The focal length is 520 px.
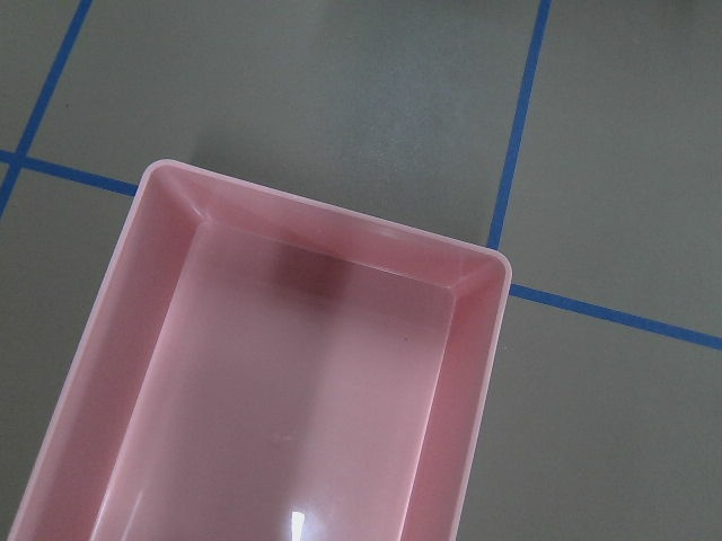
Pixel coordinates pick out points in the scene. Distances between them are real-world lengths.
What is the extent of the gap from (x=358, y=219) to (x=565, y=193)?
21.6 centimetres

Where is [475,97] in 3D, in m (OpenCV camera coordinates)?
(0.101, -0.154, 0.468)

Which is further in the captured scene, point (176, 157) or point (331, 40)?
point (331, 40)

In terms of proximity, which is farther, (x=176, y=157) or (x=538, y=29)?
(x=538, y=29)

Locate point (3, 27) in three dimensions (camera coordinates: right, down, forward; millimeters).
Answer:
(-316, -213, 456)

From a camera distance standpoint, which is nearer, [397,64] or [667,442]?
[667,442]

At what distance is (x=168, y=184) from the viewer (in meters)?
0.355

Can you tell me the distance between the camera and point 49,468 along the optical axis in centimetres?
30.5

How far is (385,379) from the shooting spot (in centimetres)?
41.4

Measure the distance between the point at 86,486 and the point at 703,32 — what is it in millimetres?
651

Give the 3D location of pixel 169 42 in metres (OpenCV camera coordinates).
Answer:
(-0.171, -0.201, 0.463)

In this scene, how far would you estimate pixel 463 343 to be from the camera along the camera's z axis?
0.383 metres

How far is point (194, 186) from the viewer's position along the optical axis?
0.362 metres

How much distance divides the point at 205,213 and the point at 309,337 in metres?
0.129

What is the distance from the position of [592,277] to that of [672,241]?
81mm

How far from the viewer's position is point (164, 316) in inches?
16.23

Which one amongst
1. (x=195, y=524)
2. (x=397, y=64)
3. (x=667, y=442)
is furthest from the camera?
(x=397, y=64)

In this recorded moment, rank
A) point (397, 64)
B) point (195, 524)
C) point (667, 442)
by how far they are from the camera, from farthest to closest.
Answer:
1. point (397, 64)
2. point (667, 442)
3. point (195, 524)

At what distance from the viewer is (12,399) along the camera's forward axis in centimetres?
39.9

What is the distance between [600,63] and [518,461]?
36.2cm

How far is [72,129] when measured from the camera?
44.2cm

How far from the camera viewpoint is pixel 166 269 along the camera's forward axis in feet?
1.290

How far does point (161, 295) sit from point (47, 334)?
10.0cm
